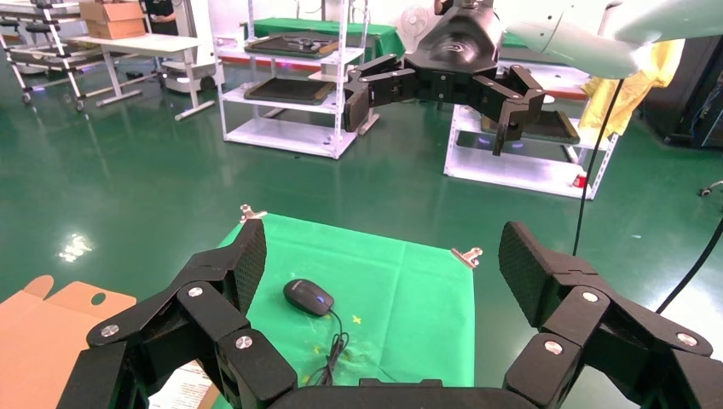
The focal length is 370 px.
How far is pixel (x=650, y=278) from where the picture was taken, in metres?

Close to 1.8 m.

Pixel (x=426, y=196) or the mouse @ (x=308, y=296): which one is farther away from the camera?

pixel (x=426, y=196)

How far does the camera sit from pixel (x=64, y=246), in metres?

1.8 m from the camera.

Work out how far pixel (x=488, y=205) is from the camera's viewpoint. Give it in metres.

That's 2.3 m.

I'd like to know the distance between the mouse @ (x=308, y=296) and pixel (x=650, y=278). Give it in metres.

1.9 m or so.

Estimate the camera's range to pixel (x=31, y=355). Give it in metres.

Looks like 0.6 m.

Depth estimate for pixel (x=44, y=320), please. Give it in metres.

0.6 m.

